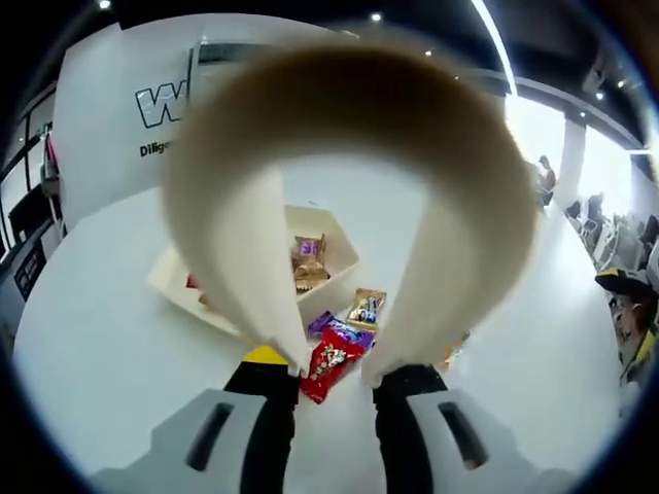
I'd like the distance from the camera to the red candy near (332, 362). (Unit: metres) 0.121 m
Next, the distance between the spot at pixel (475, 330) and the red candy near (332, 362). (Unit: metres) 0.125 m
Is the spot at pixel (292, 196) farther from the camera than the spot at pixel (307, 176)? (yes/no) no
What's the z-distance of the spot at pixel (475, 330) from the camera? (Unit: metres) 0.148 m
What's farther from the viewpoint: the spot at pixel (382, 173) or the spot at pixel (376, 321)? the spot at pixel (382, 173)
Depth check: is the spot at pixel (369, 321) in front of the spot at pixel (332, 364) from the camera's point of view? (yes/no) no
Checking: how far is the spot at pixel (382, 173) from the spot at pixel (369, 321)? (Unit: metres) 0.559 m
Checking: how far is the spot at pixel (292, 196) from the spot at pixel (307, 176)? (Unit: metres) 0.168 m
